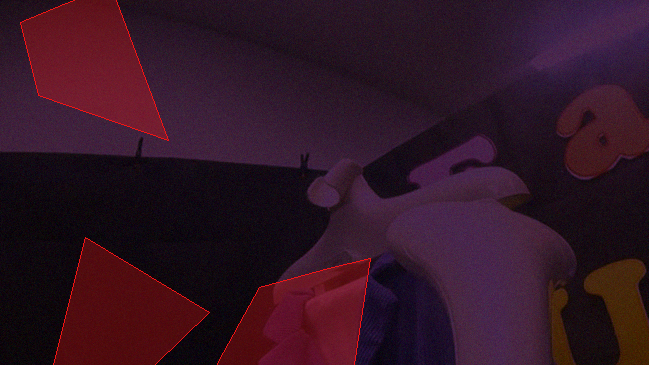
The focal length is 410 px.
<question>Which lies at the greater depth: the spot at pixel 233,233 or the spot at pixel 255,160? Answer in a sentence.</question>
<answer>Checking the spot at pixel 233,233 against the spot at pixel 255,160, the farther from the camera turns out to be the spot at pixel 255,160.</answer>
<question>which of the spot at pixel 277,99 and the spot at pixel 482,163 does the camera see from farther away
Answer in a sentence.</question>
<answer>Comparing the spot at pixel 277,99 with the spot at pixel 482,163, the object at greater depth is the spot at pixel 277,99.</answer>
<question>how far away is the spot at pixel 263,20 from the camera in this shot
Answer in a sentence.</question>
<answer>The spot at pixel 263,20 has a depth from the camera of 223 cm.</answer>
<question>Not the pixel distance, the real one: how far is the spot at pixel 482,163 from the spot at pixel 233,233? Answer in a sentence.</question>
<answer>The spot at pixel 482,163 and the spot at pixel 233,233 sit about 72 cm from each other.</answer>
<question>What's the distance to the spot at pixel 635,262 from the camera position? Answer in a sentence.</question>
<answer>The range from the camera to the spot at pixel 635,262 is 58 cm.</answer>
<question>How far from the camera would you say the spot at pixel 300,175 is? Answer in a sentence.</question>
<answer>Seen from the camera, the spot at pixel 300,175 lies at a depth of 145 cm.</answer>
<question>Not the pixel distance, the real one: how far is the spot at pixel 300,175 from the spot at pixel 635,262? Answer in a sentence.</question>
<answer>The spot at pixel 300,175 and the spot at pixel 635,262 are 111 cm apart.</answer>
